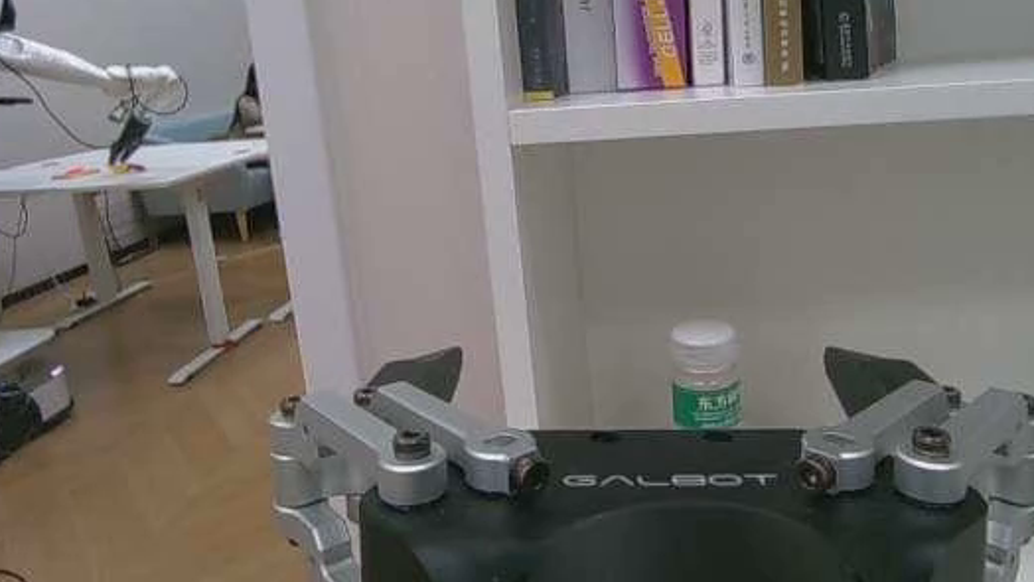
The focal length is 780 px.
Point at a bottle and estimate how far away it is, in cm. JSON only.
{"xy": [705, 346], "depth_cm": 45.0}
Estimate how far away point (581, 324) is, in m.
0.662
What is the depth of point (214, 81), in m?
4.987
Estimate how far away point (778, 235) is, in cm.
64.9
